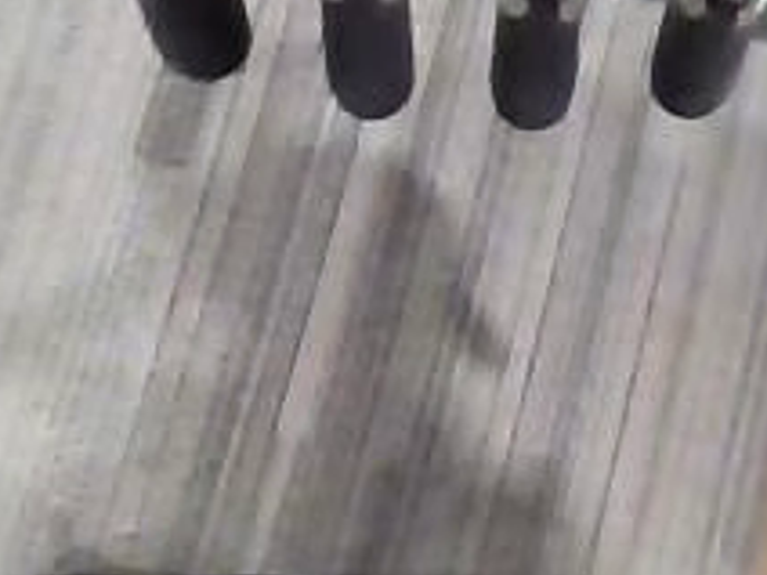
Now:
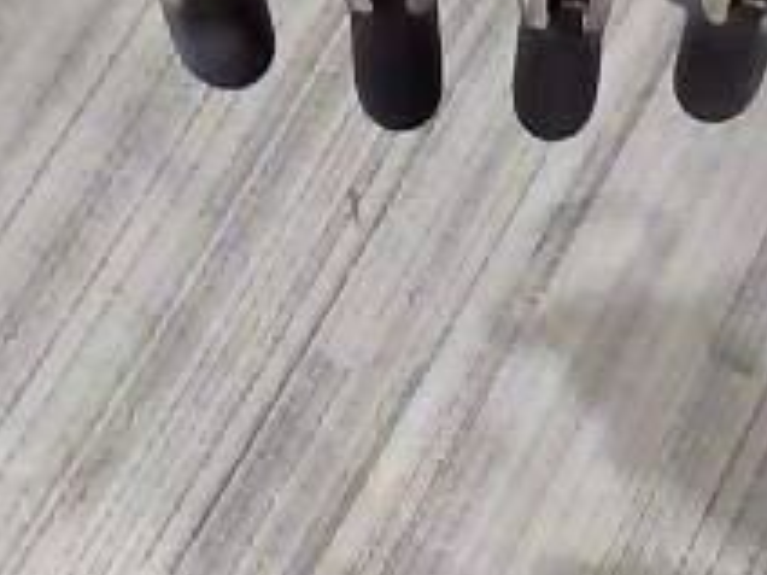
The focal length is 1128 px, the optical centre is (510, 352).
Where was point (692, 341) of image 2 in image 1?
[107, 140]
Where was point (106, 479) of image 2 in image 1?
out of view
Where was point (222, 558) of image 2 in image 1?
out of view
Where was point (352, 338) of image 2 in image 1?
out of view
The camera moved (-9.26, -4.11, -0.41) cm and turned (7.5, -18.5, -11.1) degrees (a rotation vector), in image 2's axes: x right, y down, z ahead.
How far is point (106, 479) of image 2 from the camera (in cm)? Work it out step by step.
In image 1: out of view, so can't triangulate
Depth by eye ≈ 63.1 cm
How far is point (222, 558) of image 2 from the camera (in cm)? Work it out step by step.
In image 1: out of view, so can't triangulate
Depth by eye ≈ 61.9 cm
